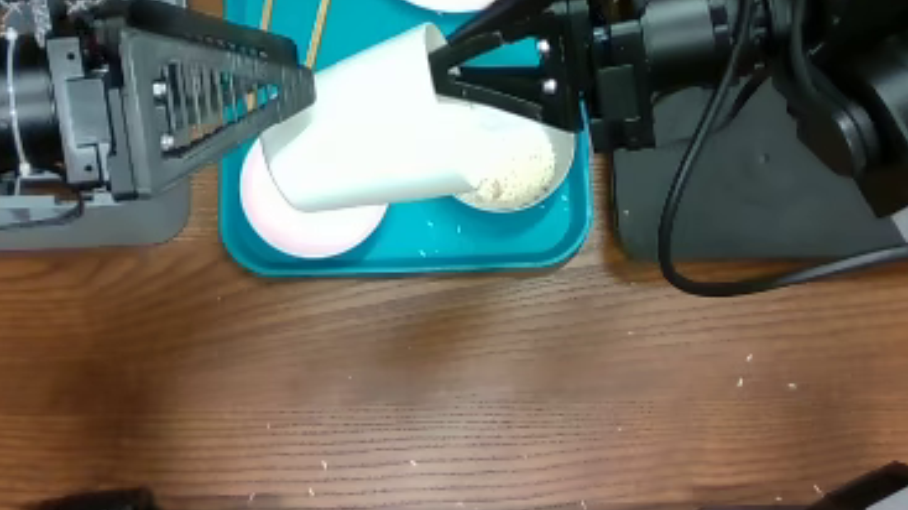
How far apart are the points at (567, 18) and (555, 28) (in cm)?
0.8
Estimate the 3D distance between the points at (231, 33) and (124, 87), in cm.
12.7
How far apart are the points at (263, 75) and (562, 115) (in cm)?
14.8
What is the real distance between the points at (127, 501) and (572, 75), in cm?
40.1
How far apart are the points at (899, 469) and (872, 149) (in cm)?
36.8
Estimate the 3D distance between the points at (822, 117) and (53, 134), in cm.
30.9
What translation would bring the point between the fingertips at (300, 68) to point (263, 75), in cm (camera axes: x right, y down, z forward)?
-0.9, 0.4, -5.7
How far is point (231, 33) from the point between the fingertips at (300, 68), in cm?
5.8
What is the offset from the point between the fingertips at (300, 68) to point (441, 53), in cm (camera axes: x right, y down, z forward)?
6.3, -0.7, 1.8
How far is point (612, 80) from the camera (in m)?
0.509
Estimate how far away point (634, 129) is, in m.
0.487
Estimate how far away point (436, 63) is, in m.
0.523
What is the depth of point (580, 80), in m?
0.505
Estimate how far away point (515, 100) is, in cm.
52.3
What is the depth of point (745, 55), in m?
0.493
